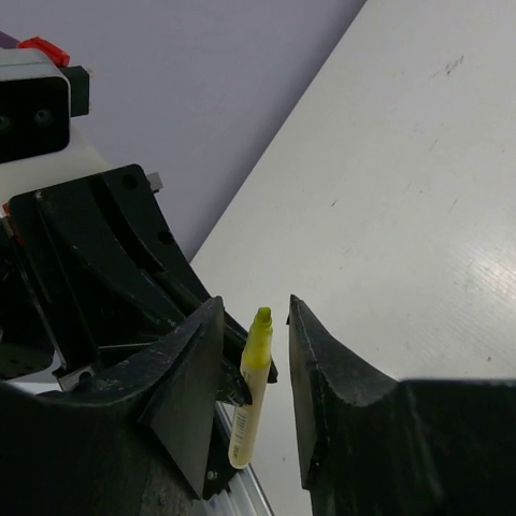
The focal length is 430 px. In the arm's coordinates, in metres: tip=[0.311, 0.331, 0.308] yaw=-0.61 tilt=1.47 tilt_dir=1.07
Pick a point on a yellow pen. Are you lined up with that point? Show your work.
Yellow pen: at (255, 364)
Spot straight below the gripper: (254, 308)
Gap right in the picture: about -0.009 m
Gap up in the picture: about -0.016 m
Picture right, in the arm's axes = (cos(yaw), sin(yaw)) = (cos(-0.61), sin(-0.61)) = (0.820, -0.573)
Picture up, in the arm's axes = (-sin(yaw), cos(yaw)) = (0.573, 0.820)
Move = gap right * picture right + gap up * picture up = -0.009 * (0.820, -0.573) + (-0.016) * (0.573, 0.820) = (-0.017, -0.008) m
New position = tip + move = (0.311, 0.331) + (-0.017, -0.008) = (0.294, 0.323) m
Distance to move = sqrt((-0.017)^2 + (-0.008)^2) = 0.019 m
Lined up (within 0.02 m)? 0.019 < 0.02, so yes
